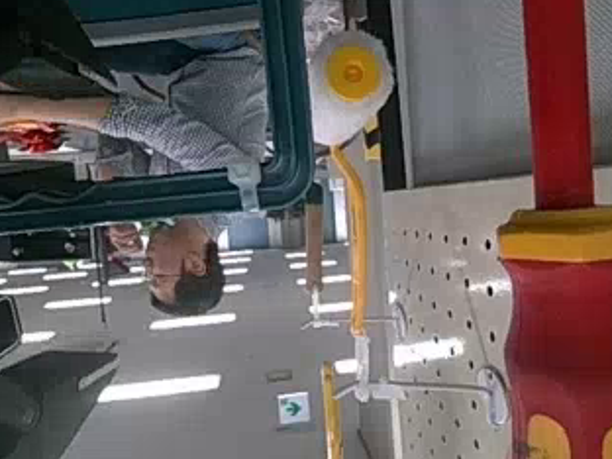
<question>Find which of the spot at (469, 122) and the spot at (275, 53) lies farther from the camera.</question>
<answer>the spot at (469, 122)</answer>
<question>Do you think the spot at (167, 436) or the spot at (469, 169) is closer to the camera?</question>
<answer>the spot at (469, 169)</answer>
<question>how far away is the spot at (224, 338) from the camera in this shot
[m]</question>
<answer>3.439 meters</answer>
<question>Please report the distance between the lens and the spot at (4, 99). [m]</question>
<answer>0.837 meters</answer>
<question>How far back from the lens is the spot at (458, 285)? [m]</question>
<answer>0.303 meters</answer>
